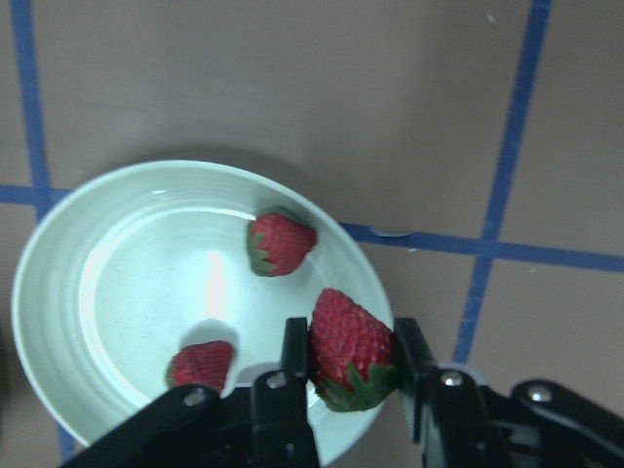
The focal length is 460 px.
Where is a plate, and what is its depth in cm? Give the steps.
Position in the image: (135, 260)
Opposite edges: (15, 342), (330, 217)
Apparent size = √((330 − 15)² + (342 − 217)²) = 339 px
Real size ≈ 17.5 cm
Depth = focal length × real size ÷ apparent size = 460 × 17.5 ÷ 339 = 23.7 cm
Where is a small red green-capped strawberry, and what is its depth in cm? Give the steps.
Position in the image: (280, 241)
Opposite edges: (247, 244), (315, 244)
Apparent size = 315 − 247 = 68 px
Real size ≈ 3.4 cm
Depth = focal length × real size ÷ apparent size = 460 × 3.4 ÷ 68 = 23.0 cm
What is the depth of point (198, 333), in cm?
25.9
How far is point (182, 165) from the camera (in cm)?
20.8
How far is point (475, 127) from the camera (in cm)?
22.7
